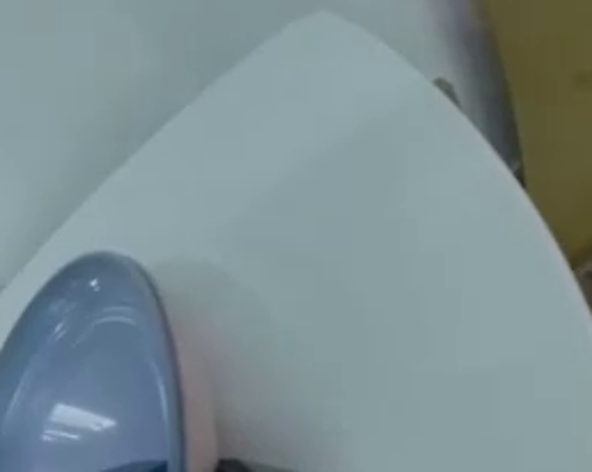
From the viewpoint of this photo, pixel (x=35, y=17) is 0.33m away.
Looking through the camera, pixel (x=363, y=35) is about 0.24m away.
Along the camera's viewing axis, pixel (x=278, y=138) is 0.23m out.
